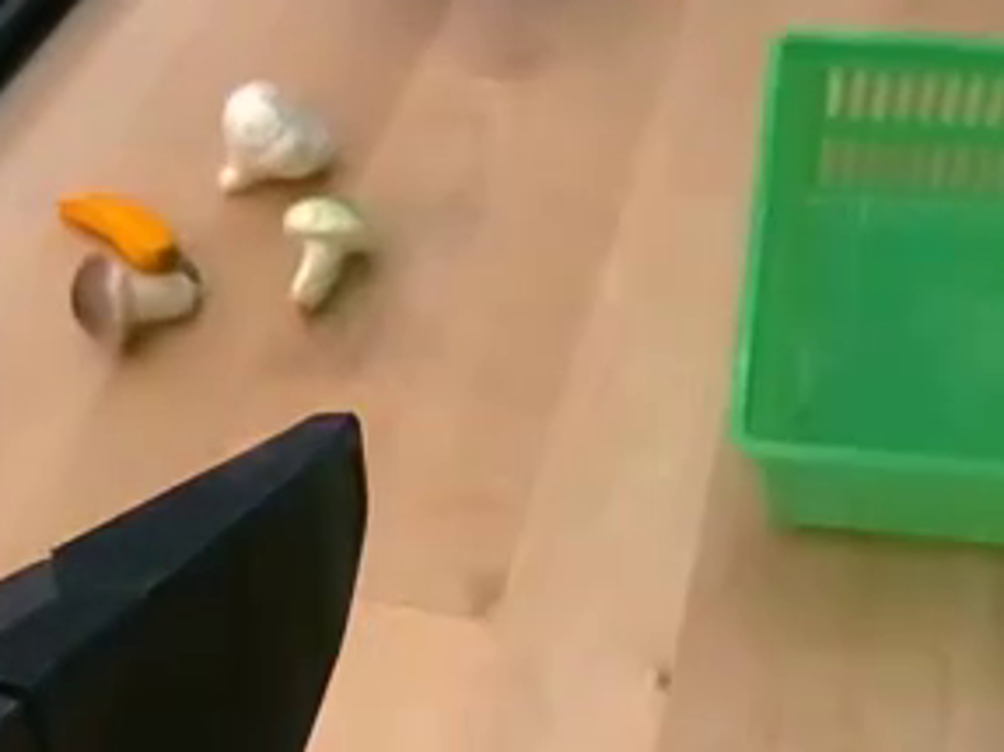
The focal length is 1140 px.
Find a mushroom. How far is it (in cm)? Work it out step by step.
Pixel: (327, 225)
Opposite edges: (323, 196), (332, 283)
Span in the image = sqrt((332 - 323)^2 + (283 - 196)^2) = 87 px
Real span ≈ 2.7 cm
Depth = focal length * real span / span in the image = 1140 * 2.7 / 87 = 35.4 cm
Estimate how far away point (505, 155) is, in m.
0.401
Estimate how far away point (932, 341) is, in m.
0.337
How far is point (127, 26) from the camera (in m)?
0.460
